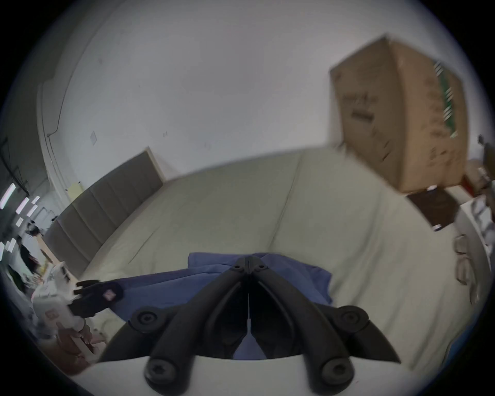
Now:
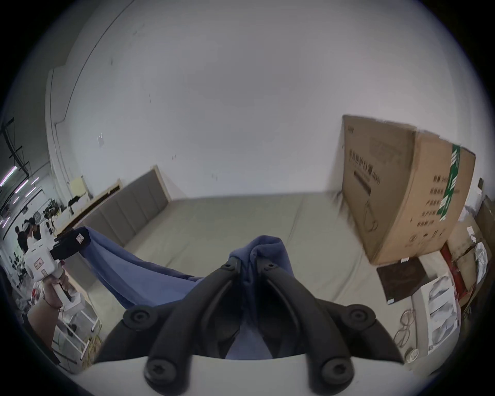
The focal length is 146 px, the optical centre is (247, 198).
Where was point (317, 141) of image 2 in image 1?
[308, 93]
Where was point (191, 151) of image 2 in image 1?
[182, 123]
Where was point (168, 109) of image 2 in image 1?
[157, 87]
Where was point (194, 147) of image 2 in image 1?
[184, 119]
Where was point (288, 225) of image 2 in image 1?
[291, 172]
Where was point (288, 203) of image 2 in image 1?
[289, 157]
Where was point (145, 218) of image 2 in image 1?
[139, 199]
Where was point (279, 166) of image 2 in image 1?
[273, 122]
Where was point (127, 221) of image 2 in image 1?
[119, 203]
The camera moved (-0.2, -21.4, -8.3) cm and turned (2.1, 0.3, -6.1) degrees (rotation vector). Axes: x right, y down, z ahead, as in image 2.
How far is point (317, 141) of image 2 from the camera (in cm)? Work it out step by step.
Same point in image 1: (308, 93)
Lens distortion: too large to triangulate
Estimated depth ≈ 78.9 cm
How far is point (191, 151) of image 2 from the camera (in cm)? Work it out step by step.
Same point in image 1: (182, 123)
Lens distortion: too large to triangulate
Estimated depth ≈ 104.1 cm
